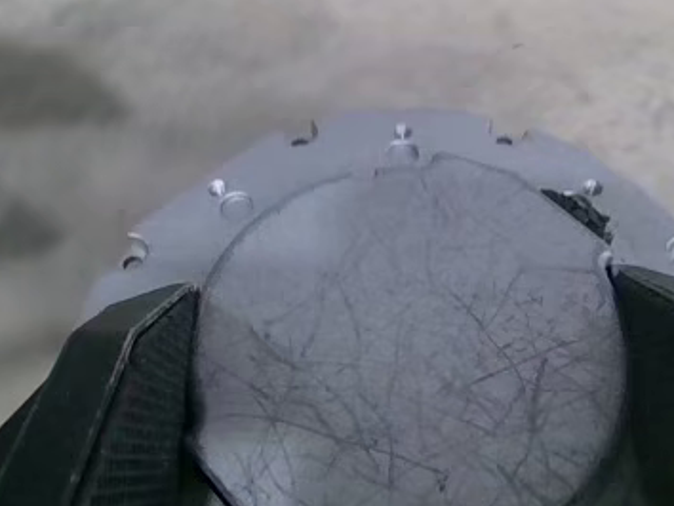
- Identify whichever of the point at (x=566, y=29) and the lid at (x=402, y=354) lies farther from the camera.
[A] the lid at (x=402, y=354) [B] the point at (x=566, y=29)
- B
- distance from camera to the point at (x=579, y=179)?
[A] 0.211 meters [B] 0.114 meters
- B
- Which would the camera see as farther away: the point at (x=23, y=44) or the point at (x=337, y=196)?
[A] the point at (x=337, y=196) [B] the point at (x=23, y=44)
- B
